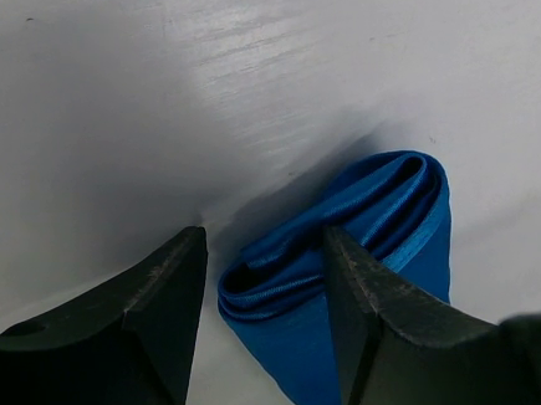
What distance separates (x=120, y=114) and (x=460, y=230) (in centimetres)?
17.2

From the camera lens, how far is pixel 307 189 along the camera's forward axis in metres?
0.16

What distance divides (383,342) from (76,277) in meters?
0.10

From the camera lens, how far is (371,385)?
3.09 inches

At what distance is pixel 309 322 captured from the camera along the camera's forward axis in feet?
0.54

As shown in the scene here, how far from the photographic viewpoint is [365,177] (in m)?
0.16

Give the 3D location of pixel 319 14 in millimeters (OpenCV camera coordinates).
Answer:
(13, -51, 128)

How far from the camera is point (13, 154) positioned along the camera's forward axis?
111mm

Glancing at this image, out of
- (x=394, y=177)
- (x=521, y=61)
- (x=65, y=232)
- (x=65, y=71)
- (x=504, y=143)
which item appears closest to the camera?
(x=65, y=71)

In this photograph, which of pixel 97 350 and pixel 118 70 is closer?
pixel 97 350

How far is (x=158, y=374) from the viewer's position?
0.313 feet

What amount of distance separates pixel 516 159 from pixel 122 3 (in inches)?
7.34

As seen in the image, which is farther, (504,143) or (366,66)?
(504,143)

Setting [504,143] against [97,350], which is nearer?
[97,350]

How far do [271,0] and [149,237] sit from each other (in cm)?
7.4

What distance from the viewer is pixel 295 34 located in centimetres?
12.8

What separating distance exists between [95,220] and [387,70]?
0.320 feet

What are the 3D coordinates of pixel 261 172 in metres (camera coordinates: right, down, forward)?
(-0.003, -0.009, 0.149)

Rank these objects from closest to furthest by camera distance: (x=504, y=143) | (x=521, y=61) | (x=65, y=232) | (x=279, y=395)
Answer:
(x=65, y=232) < (x=521, y=61) < (x=504, y=143) < (x=279, y=395)

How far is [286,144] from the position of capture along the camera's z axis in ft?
0.48

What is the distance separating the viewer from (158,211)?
13.9 cm

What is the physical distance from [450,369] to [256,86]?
9.9 centimetres

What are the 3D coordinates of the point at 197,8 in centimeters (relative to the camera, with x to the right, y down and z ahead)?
(-1.7, -4.5, 11.2)
